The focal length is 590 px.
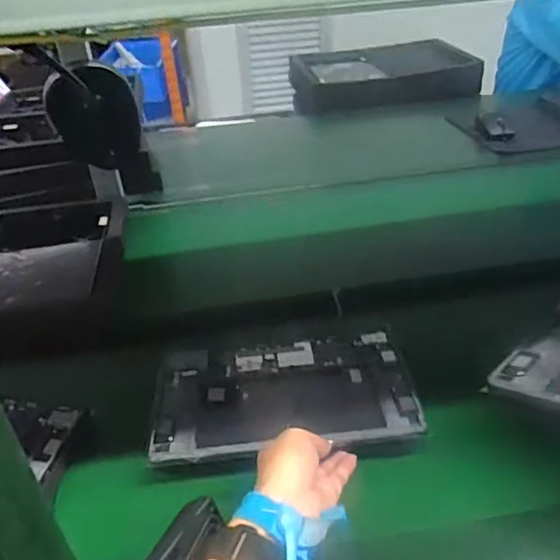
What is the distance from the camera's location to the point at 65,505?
1.788 feet

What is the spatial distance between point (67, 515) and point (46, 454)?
59 mm

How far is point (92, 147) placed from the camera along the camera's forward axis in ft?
3.13

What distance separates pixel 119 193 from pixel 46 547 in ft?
2.28

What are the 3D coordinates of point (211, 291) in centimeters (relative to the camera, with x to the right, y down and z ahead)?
(-11.2, 1.9, 96.5)

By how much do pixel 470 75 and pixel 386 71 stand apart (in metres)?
0.21

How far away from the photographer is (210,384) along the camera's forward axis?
61.1 centimetres

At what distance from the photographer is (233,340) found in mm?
678

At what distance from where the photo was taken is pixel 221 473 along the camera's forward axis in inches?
21.23

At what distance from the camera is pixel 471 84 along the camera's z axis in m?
1.48

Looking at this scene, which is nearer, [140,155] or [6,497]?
[6,497]

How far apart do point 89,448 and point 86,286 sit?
282 millimetres

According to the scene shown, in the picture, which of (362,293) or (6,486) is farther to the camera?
(362,293)

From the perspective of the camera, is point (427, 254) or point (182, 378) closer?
point (182, 378)

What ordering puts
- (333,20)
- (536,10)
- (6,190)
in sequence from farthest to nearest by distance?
(333,20)
(536,10)
(6,190)

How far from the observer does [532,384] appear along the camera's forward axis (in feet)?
1.59

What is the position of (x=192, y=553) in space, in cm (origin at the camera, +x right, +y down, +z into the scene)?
(-5.4, 16.8, 36.1)

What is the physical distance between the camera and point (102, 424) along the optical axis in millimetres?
626

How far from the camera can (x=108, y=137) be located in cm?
95.1

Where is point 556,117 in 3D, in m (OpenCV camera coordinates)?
(0.556, -0.326, 1.180)

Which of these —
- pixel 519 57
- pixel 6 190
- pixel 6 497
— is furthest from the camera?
pixel 519 57

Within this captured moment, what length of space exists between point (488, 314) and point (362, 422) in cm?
29.1

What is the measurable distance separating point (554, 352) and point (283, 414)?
256mm
